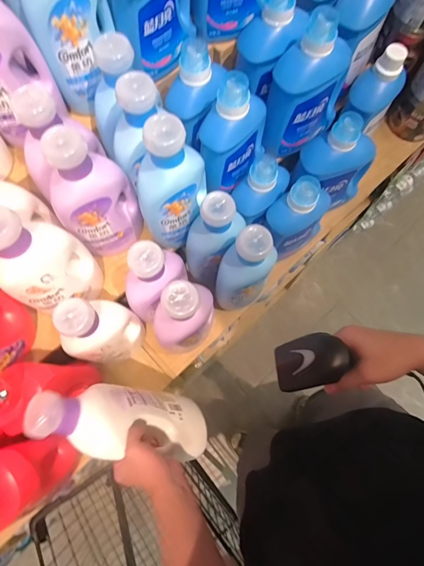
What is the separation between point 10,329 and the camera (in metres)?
0.658

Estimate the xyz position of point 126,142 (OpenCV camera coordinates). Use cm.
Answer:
(-15.2, -24.9, 62.0)

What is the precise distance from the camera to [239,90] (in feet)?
2.027

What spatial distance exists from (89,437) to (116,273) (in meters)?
0.358

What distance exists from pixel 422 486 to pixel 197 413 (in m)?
0.400

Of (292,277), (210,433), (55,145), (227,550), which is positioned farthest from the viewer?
(210,433)

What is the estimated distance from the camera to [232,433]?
1539 mm

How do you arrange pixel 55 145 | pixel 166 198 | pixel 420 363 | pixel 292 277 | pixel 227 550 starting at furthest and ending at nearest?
pixel 292 277, pixel 227 550, pixel 166 198, pixel 55 145, pixel 420 363

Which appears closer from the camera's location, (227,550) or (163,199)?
(163,199)

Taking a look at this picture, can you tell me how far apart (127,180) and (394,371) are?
543 mm

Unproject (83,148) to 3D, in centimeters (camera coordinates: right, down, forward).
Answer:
(-19.4, -20.3, 52.5)

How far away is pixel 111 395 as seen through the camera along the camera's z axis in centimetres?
58.3

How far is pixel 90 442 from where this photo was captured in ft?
1.769

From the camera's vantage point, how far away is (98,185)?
597 millimetres

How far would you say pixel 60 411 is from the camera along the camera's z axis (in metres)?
0.532

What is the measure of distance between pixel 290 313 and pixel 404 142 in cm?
85.3

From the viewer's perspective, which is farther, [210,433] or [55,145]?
[210,433]

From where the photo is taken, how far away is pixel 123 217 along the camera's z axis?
0.697 metres

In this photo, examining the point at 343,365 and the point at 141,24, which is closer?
the point at 343,365

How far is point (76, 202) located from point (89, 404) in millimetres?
338

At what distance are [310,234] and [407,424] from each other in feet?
1.530

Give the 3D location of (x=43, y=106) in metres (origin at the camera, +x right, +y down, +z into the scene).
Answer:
(-0.264, -0.276, 0.545)

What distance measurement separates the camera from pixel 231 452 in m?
1.506
